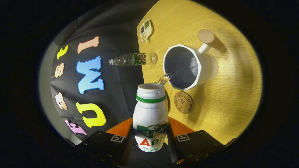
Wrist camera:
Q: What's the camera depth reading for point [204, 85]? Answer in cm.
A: 14.9 cm
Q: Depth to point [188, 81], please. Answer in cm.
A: 12.3 cm
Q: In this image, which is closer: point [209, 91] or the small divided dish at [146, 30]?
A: point [209, 91]
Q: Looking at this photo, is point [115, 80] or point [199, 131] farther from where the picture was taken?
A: point [115, 80]
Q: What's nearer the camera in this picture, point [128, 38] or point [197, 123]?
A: point [197, 123]
